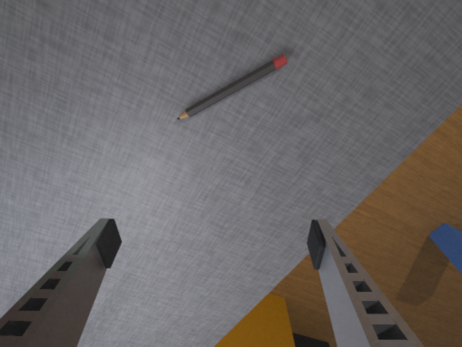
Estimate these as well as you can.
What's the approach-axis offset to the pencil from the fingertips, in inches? 7.7 in
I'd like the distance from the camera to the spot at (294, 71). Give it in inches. 11.5 in
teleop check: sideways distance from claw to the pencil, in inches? 0.4 in to the right
